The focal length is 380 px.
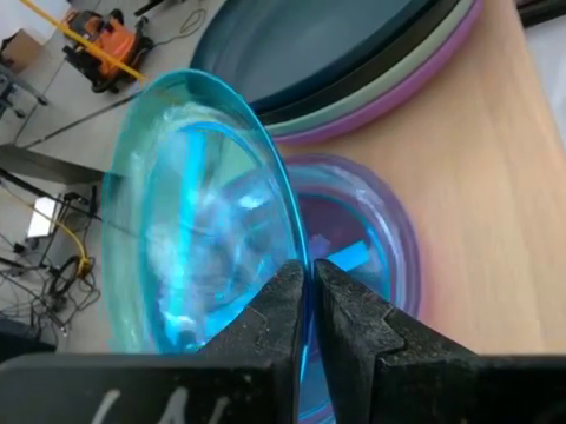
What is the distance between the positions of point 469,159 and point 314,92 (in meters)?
0.076

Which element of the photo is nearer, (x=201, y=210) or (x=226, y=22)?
(x=201, y=210)

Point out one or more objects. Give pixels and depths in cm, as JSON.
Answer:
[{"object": "pink plate", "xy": [383, 252], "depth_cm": 15.9}]

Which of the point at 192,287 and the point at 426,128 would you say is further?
the point at 426,128

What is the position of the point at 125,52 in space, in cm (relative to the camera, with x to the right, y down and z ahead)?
(-130.0, -131.7, 311.2)

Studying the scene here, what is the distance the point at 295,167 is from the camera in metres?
0.199

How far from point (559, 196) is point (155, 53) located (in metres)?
3.534

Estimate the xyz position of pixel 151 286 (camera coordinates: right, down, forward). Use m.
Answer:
(-0.058, 0.033, 0.166)

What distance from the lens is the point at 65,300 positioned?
7.100 ft

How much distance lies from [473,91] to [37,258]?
2.784 m

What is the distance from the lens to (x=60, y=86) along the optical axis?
4.127 meters

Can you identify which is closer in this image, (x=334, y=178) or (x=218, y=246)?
(x=218, y=246)

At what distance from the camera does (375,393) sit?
6.1 cm

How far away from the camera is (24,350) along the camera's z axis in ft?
5.947

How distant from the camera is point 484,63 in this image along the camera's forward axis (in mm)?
190

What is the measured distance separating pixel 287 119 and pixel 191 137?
0.182ft

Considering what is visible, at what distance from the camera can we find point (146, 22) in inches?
139.39

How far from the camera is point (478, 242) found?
0.150 metres
